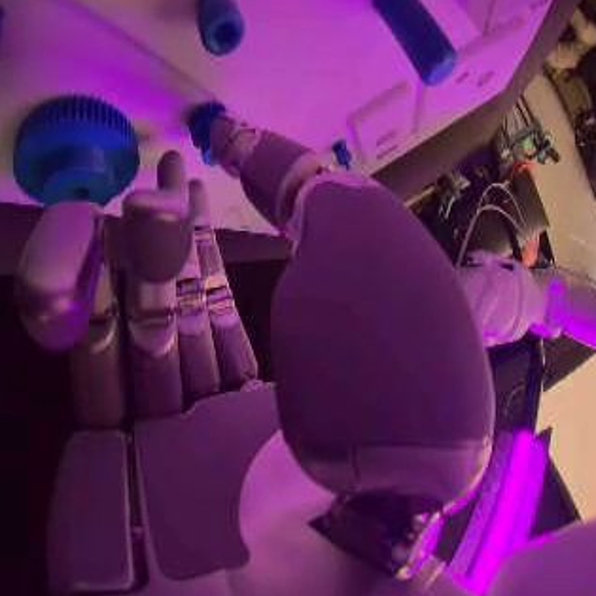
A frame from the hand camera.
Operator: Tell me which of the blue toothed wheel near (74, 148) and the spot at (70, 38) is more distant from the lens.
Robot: The blue toothed wheel near (74, 148).
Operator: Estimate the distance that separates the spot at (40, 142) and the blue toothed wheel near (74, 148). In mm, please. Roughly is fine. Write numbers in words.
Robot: Fifteen millimetres.
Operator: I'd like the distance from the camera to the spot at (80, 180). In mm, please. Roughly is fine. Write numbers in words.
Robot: Seventy-eight millimetres.
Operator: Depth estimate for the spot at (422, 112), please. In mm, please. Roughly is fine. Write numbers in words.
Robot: Two hundred three millimetres.
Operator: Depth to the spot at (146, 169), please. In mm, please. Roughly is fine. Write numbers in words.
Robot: One hundred twenty-five millimetres.
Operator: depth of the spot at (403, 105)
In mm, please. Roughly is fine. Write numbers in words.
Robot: One hundred seventy-one millimetres.
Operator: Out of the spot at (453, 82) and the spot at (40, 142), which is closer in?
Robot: The spot at (40, 142).
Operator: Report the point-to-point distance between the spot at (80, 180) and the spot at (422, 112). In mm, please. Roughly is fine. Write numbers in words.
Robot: Two hundred seventy millimetres.
